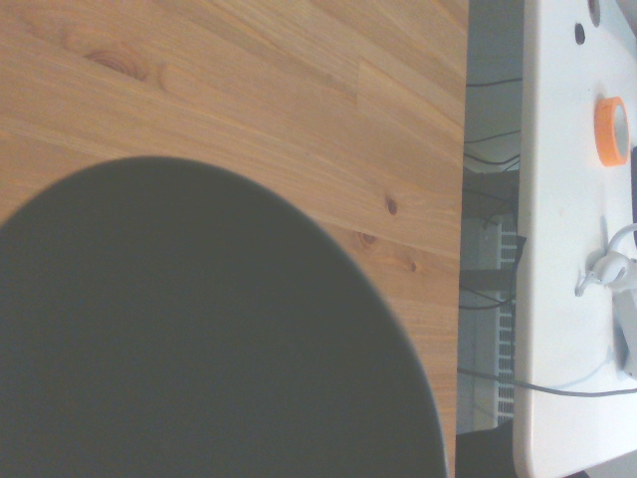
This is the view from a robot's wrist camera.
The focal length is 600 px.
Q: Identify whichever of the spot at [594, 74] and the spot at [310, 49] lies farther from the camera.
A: The farther one is the spot at [594, 74].
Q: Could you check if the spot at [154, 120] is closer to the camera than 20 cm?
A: no
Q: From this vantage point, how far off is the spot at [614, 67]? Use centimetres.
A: Roughly 101.1 cm.
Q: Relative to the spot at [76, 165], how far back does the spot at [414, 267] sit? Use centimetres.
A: Roughly 22.9 cm farther from the camera.
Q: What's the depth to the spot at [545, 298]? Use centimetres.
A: I'd say 73.7 cm.
